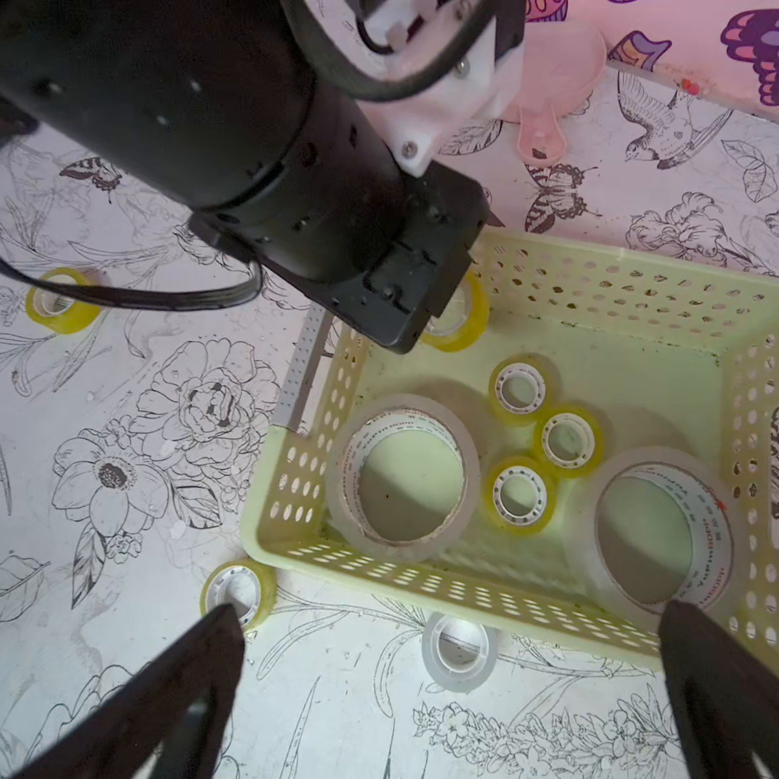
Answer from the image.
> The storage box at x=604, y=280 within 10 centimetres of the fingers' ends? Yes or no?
No.
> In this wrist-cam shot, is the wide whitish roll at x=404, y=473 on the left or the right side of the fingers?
Confirmed: left.
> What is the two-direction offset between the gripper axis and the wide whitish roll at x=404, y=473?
You'd move 1.5 inches left and 4.3 inches down.
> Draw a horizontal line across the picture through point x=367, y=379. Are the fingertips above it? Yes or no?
No.
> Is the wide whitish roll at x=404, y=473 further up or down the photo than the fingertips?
In the photo, the wide whitish roll at x=404, y=473 appears further up.
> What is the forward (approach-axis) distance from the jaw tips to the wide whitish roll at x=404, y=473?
Estimated 7.6 inches.
